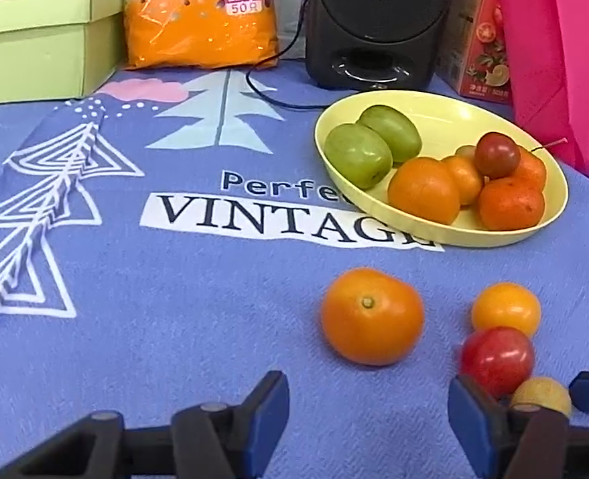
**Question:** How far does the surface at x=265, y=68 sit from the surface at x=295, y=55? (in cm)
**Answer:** It's about 6.7 centimeters.

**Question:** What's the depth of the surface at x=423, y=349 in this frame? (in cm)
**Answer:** Approximately 21.3 centimeters.

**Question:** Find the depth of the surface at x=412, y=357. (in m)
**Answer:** I'd estimate 0.209 meters.

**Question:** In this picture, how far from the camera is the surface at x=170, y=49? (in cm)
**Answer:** 42.7 centimeters, roughly.

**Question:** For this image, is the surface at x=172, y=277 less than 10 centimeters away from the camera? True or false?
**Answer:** false

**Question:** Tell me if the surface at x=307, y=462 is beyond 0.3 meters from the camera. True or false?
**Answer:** false

